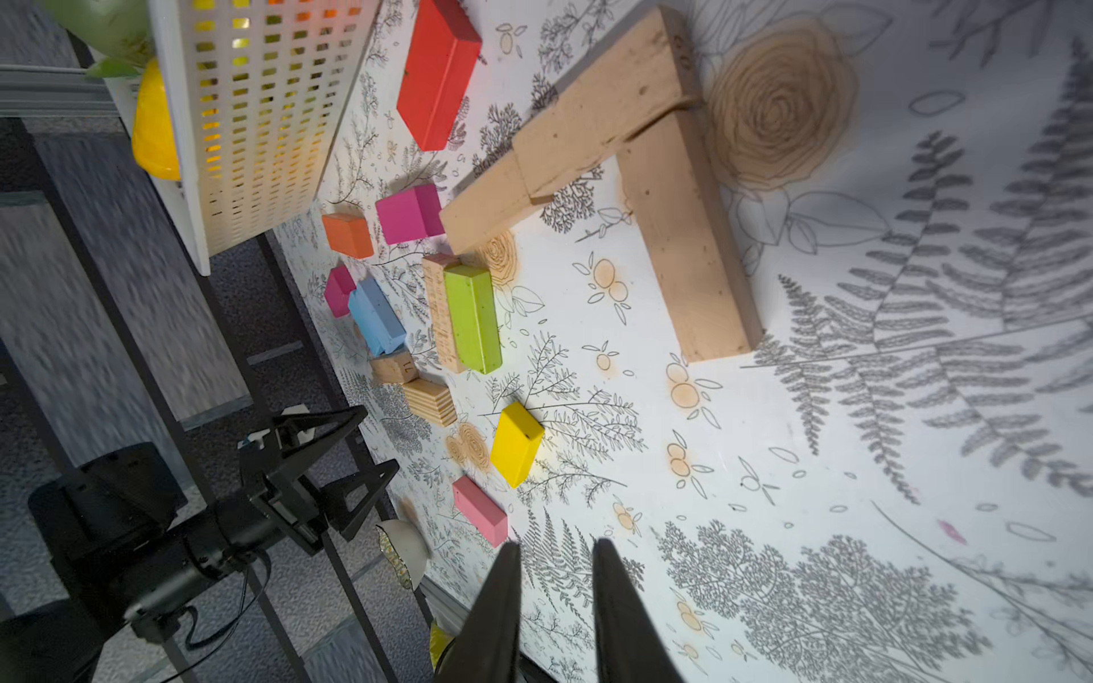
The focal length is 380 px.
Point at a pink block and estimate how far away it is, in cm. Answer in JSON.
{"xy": [407, 212], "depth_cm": 24.1}
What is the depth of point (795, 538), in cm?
15.2
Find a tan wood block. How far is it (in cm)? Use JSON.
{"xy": [669, 183], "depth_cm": 12.5}
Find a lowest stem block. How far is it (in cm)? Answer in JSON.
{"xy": [468, 283], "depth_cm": 22.2}
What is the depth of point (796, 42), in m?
0.103
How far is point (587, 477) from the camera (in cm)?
23.3
